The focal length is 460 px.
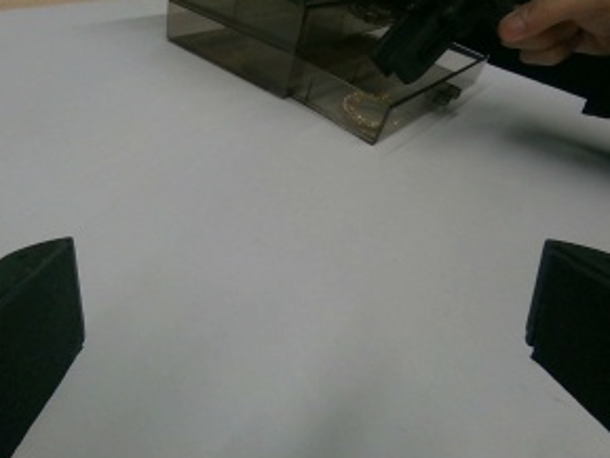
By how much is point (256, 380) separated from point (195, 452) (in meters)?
0.03

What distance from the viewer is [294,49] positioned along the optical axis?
33.0 centimetres

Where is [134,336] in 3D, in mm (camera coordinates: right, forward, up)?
(-64, 166, -40)

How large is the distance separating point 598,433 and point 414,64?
0.829 ft

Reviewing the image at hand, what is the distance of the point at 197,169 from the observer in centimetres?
25.5

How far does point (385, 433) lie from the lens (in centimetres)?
16.3

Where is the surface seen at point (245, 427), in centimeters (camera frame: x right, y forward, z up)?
(-2.0, 15.2, -6.6)

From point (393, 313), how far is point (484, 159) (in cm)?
19.4

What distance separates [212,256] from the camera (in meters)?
0.21

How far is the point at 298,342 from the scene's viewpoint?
18.4cm

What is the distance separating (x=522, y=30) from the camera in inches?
12.85

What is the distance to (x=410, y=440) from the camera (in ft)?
0.54

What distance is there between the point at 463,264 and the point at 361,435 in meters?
0.12

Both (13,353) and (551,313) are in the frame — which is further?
(551,313)

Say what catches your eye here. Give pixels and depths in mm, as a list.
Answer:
- box [260, 24]: 336 mm

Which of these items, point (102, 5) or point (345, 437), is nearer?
point (345, 437)

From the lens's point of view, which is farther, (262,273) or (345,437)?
(262,273)

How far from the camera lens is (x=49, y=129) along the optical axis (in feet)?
0.82
